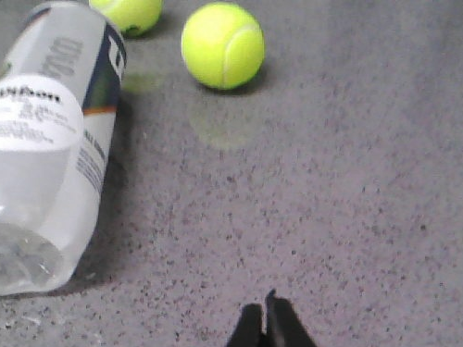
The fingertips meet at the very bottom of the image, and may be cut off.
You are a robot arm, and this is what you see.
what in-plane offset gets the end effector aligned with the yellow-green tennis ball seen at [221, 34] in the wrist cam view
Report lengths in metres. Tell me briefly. It needs 0.033 metres left and 0.075 metres up.
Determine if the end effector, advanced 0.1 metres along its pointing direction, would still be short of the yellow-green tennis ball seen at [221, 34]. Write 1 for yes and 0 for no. 1
